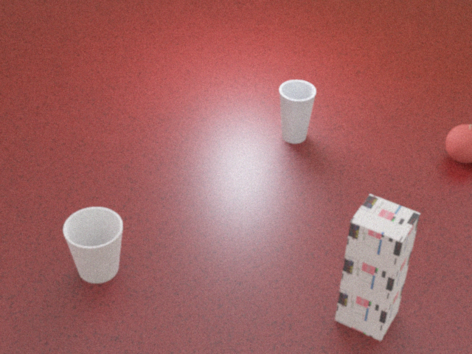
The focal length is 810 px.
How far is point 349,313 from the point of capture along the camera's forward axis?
4.040ft

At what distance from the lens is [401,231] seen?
43.60 inches

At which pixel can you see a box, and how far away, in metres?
(375, 265), 1.144 metres

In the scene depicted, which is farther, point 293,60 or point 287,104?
point 293,60

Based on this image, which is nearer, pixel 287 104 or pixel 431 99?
pixel 287 104

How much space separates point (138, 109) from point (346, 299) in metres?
0.663

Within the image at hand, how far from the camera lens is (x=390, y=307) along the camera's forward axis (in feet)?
3.936

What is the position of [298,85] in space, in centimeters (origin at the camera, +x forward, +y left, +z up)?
(156.9, -12.0, 17.7)

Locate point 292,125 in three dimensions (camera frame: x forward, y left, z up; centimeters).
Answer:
(156.1, -10.8, 9.8)

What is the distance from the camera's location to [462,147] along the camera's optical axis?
1515mm

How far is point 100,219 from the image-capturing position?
1.313m

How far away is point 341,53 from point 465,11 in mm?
386

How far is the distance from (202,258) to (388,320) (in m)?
0.323

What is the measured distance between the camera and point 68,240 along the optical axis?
1247 millimetres

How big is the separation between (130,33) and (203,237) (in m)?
0.693

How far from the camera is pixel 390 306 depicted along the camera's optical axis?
1195 mm

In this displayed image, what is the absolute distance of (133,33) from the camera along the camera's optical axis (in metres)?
1.894
